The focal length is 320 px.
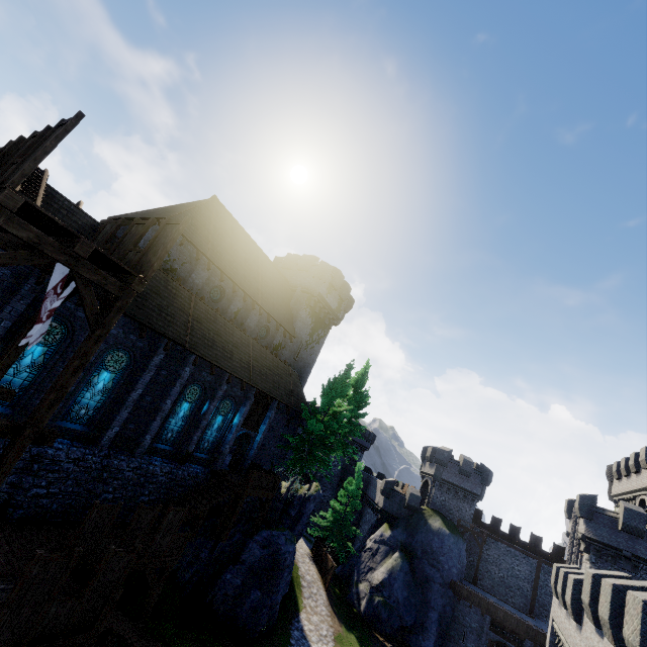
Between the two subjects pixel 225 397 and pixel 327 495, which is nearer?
pixel 225 397

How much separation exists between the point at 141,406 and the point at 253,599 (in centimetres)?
1427

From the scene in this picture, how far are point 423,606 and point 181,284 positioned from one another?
3491 cm

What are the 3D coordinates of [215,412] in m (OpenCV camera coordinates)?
(-7.00, 5.82, 21.03)

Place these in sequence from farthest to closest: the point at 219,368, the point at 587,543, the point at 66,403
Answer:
1. the point at 587,543
2. the point at 219,368
3. the point at 66,403

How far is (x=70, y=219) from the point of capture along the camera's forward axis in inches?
544

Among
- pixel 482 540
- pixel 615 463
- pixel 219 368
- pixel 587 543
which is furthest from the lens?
pixel 615 463

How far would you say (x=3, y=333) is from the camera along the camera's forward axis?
38.1ft

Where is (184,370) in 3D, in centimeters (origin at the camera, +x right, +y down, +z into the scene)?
(-775, 262, 1803)

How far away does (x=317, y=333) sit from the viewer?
3453 cm

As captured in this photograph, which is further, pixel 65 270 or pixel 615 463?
pixel 615 463

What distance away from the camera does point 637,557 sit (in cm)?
2453

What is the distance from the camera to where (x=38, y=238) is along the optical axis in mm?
6926

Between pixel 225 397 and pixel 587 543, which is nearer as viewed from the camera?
pixel 225 397

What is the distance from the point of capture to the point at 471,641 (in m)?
28.4

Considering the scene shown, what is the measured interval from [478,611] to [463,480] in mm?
11761

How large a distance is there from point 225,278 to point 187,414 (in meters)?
9.70

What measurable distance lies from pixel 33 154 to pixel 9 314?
24.8ft

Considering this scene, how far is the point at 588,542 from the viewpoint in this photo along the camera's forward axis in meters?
27.4

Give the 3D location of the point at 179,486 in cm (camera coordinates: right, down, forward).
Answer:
(-839, 951, 1884)

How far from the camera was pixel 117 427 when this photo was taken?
15.5 metres

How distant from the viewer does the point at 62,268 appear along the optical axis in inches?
363

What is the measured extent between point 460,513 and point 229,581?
28104 millimetres
